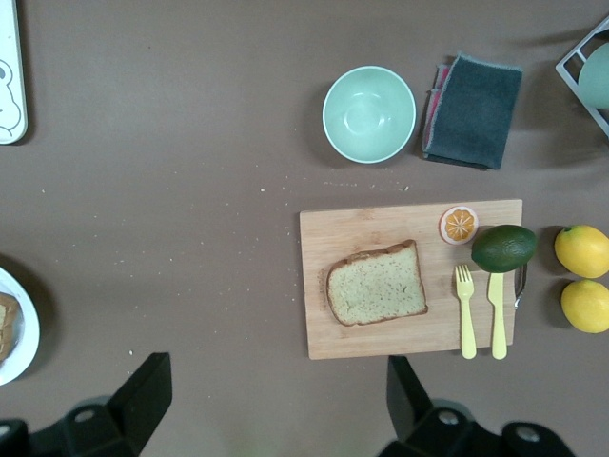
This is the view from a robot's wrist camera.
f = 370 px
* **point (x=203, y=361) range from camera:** 59.4 cm.
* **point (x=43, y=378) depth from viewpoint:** 59.7 cm.
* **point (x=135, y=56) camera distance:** 49.6 cm.
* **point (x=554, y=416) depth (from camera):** 62.6 cm.
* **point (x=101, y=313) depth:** 57.4 cm.
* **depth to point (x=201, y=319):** 57.9 cm.
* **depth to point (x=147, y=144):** 52.0 cm.
